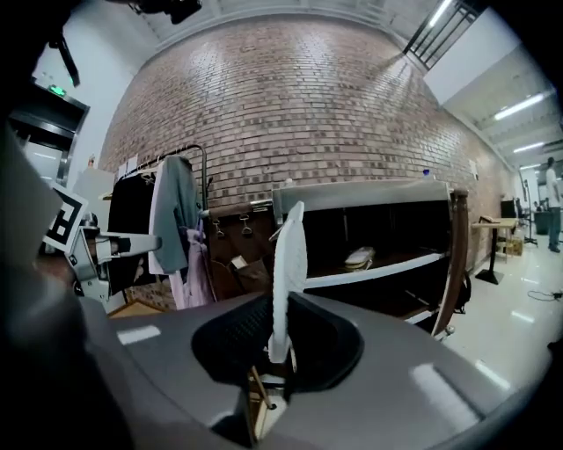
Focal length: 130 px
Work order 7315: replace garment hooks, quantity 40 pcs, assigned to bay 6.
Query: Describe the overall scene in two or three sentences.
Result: A wide-angle view shows a large indoor room with a tall brick wall, a rack of hanging clothes and a dark shelving unit with pale edges. A grey surface fills the foreground, with a black gripper part and an upright white object in the middle. On the right, a shiny pale floor leads to a small table and a person standing in the distance.
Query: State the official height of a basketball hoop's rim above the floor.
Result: A regulation basketball rim is 10 feet, or about 3.05 metres, above the floor.
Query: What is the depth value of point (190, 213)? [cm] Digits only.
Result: 64.8
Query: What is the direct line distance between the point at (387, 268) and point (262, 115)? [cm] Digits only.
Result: 121.4
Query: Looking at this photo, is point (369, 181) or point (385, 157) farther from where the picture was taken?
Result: point (385, 157)
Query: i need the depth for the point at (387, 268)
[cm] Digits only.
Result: 39.1
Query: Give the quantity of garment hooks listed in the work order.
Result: The work order lists 40 pcs of garment hooks.
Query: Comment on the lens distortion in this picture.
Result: The picture has strong fisheye distortion, with curved lines and dark corners.
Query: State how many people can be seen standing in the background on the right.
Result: One person.
